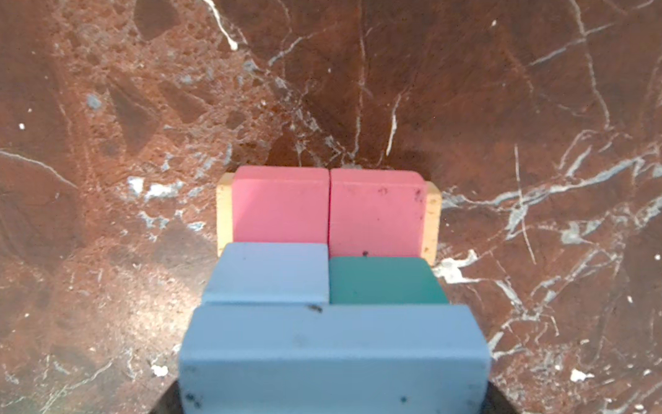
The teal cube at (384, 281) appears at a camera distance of 0.114 metres.
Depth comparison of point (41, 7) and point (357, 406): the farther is point (41, 7).
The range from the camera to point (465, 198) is 0.156 metres.
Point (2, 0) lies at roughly 0.129 metres from the camera.
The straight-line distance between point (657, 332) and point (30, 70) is 0.254 metres.
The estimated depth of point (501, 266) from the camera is 0.166 metres.
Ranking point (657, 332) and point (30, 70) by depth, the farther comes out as point (657, 332).
